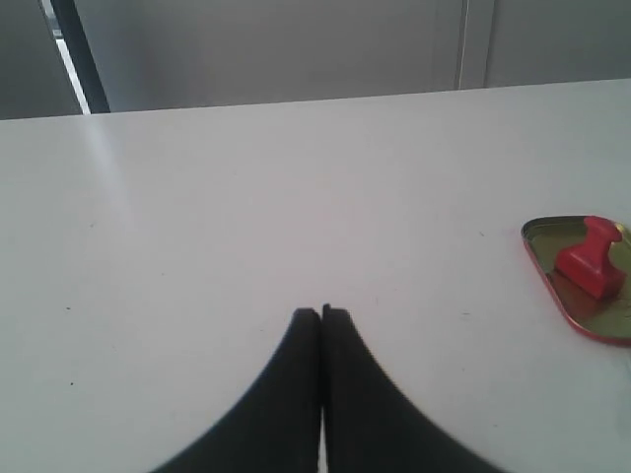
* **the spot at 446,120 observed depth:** 0.65 meters
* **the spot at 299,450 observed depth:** 0.06 meters
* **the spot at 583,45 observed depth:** 0.90 meters
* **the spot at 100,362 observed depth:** 0.33 meters
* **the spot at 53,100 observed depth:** 0.95 meters
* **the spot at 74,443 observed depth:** 0.28 meters
